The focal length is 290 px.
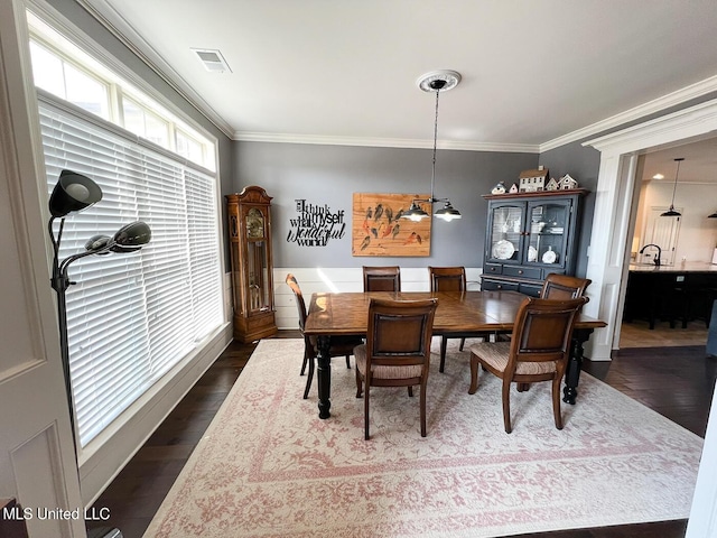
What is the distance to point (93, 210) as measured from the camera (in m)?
1.56

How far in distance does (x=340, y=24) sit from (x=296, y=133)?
86.2 inches

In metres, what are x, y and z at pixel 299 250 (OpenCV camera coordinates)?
(-0.83, -0.26, 4.07)

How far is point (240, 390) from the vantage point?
254 cm

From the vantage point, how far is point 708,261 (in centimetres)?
582

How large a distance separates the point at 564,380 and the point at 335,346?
7.13ft

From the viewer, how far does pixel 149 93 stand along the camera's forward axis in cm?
207

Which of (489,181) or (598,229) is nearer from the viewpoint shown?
(598,229)

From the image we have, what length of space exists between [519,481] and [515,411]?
2.38 feet

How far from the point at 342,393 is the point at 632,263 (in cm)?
583

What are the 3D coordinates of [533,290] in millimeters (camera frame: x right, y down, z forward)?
(2118, 264, 3502)

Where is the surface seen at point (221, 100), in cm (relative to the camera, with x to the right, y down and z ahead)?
(-132, -162, 279)

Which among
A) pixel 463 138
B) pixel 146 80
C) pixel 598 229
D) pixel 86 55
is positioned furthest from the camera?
pixel 463 138

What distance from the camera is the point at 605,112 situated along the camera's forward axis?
2904mm

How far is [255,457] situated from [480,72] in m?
3.11

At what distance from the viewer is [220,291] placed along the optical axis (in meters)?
3.38

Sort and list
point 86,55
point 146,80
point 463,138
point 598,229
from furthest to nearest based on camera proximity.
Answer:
point 463,138 → point 598,229 → point 146,80 → point 86,55

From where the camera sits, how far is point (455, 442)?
1963mm

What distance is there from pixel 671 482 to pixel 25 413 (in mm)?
2913

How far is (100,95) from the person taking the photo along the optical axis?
5.74 feet

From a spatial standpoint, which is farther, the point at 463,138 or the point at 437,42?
the point at 463,138

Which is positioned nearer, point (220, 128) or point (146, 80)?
point (146, 80)

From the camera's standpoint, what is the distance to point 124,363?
5.97 ft
